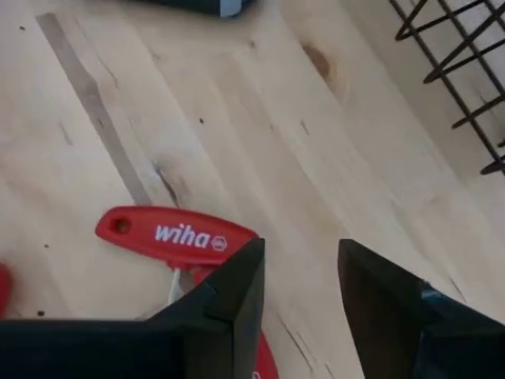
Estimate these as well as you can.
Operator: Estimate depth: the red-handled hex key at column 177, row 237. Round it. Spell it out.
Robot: Sixteen centimetres.
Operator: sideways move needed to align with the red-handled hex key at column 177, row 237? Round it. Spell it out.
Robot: Left by five centimetres.
